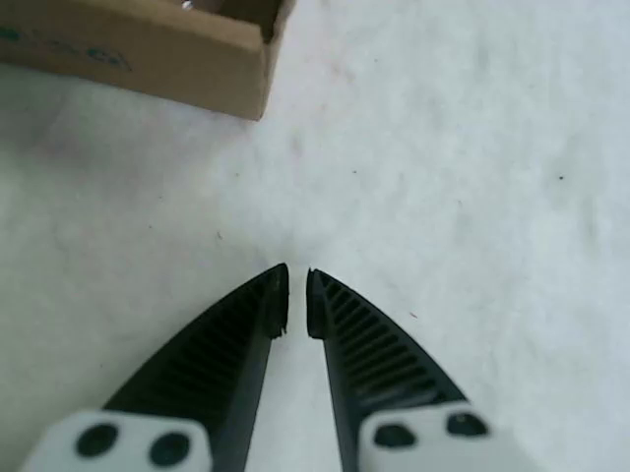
pixel 544,424 depth value: 0.168 metres
direct distance pixel 436,236–pixel 285,209: 0.058 metres
camera range to pixel 285,209: 0.161 metres
pixel 20,265 depth (from camera): 0.146 metres
depth at pixel 436,236: 0.170 metres
